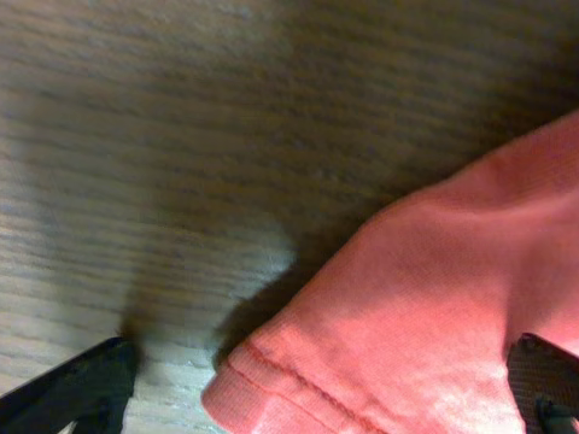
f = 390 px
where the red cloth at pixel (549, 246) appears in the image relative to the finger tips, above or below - above
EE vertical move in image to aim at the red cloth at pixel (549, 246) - up
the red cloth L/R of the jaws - right
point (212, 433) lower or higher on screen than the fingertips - lower
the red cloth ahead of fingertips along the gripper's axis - 0.007 m
